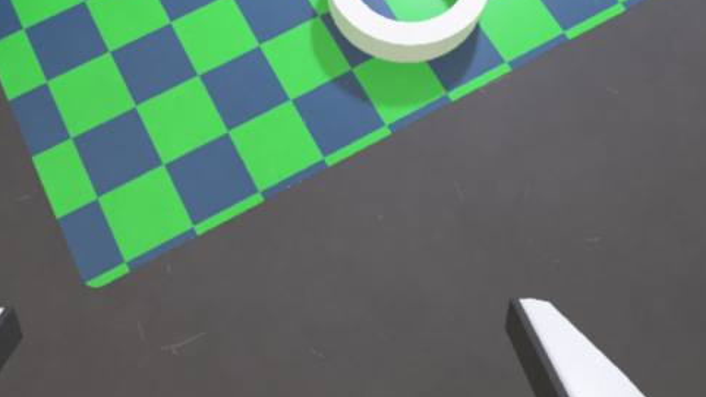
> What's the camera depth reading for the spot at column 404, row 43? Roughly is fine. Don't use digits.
Fourteen inches.
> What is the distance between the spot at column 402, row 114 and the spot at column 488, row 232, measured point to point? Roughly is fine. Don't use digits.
Four inches.
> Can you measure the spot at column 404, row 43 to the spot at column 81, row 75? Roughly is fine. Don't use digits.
Eight inches.
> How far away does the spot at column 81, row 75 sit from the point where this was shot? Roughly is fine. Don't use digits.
Fourteen inches.
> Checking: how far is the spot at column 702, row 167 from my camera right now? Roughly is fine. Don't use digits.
Fourteen inches.
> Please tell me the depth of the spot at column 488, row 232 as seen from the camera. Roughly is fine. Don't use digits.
Thirteen inches.
